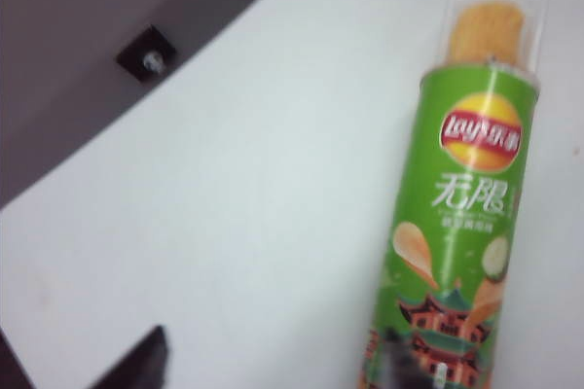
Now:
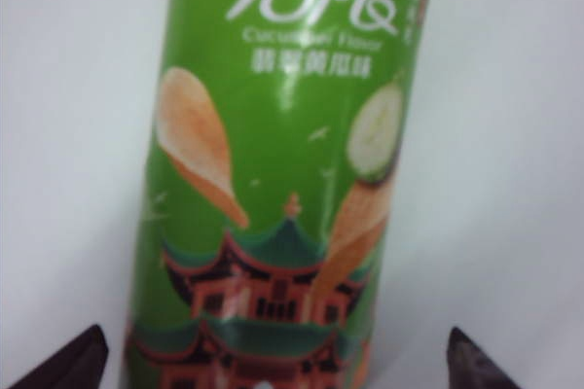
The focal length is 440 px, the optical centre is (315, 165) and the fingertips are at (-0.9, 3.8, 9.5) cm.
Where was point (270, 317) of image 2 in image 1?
[446, 332]
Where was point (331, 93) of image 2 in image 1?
[475, 237]
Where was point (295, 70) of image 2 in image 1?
[459, 226]
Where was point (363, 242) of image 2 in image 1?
[489, 308]
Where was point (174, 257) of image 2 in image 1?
[403, 301]
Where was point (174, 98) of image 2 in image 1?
[404, 234]
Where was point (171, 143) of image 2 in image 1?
[403, 252]
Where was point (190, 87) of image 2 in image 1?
[413, 230]
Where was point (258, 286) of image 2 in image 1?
[441, 317]
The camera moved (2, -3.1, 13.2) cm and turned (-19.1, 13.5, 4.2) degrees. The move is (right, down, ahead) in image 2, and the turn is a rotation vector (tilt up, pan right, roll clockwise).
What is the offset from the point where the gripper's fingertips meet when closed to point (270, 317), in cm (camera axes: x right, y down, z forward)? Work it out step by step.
Match in image 1: (446, 332)
Lens distortion: small
Without the rotation = (446, 332) rotated by (19.1, -13.5, -4.2) degrees = (339, 169)
Shift in y = 169 − 317 = -148 px
Pixels from centre = 169 − 165 = 4 px
Depth = (focal length × move down − pixels from centre × move ahead) / shift = (440 × (-3.1) − 4 × 13.2) / (-148) = (-1364 − 52.8) / (-148) = -1416.8 / (-148) = 9.6 cm
Right of the camera = (x − centre x) × depth / focal length = (270 − 315) × 9.6 / 440 = -1.0 cm
Down from the camera = (y − centre y) × depth / focal length = (317 − 165) × 9.6 / 440 = 3.3 cm
From the fingertips = (right, down, depth) − fingertips = (-1.0, 3.3, 9.6) − (-0.9, 3.8, 9.5) = (-0.1, -0.5, 0.1) cm
Between the fingers? yes
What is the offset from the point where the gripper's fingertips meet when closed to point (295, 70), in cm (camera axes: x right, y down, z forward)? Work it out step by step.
Match in image 1: (459, 226)
Lens distortion: small
Without the rotation = (459, 226) rotated by (19.1, -13.5, -4.2) degrees = (349, 71)
Shift in x = 349 − 295 = 54 px
Pixels from centre = 349 − 315 = 34 px
Depth = (focal length × move right − pixels from centre × move ahead) / shift = (440 × 2 − 34 × 13.2) / 54 = (880 − 448.8) / 54 = 431.2 / 54 = 8.0 cm
Right of the camera = (x − centre x) × depth / focal length = (295 − 315) × 8.0 / 440 = -0.4 cm
Down from the camera = (y − centre y) × depth / focal length = (70 − 165) × 8.0 / 440 = -1.7 cm
From the fingertips = (right, down, depth) − fingertips = (-0.4, -1.7, 8.0) − (-0.9, 3.8, 9.5) = (0.5, -5.5, -1.5) cm
Between the fingers? no
